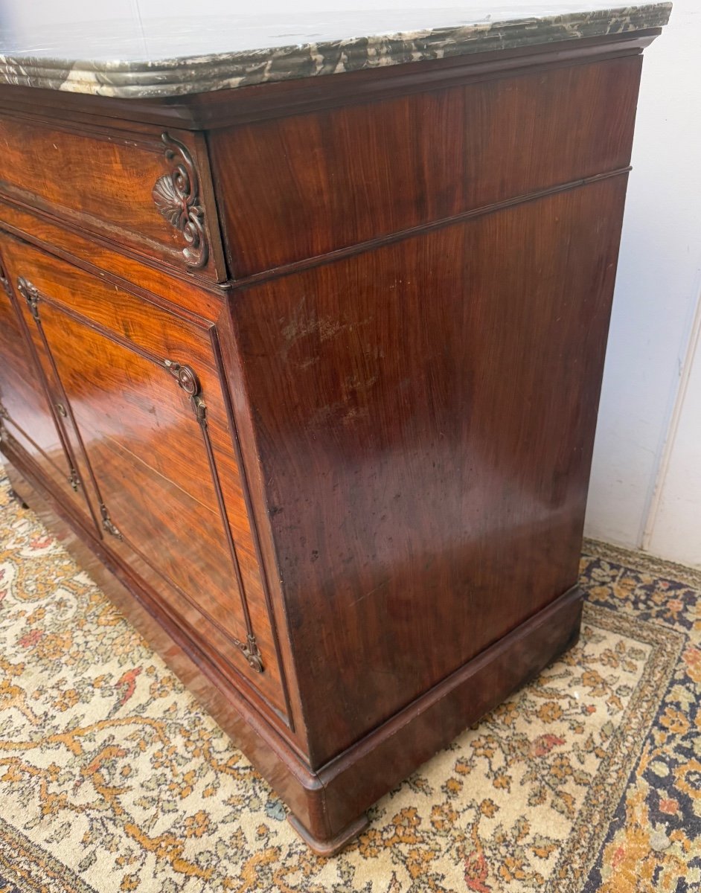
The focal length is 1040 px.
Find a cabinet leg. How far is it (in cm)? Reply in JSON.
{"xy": [333, 841], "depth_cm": 135.1}
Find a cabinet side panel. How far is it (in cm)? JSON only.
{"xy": [428, 443], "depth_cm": 121.2}
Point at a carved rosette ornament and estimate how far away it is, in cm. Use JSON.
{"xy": [182, 201], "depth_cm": 95.0}
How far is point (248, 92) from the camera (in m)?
0.891
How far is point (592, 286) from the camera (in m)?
1.290
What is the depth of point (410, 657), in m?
1.352
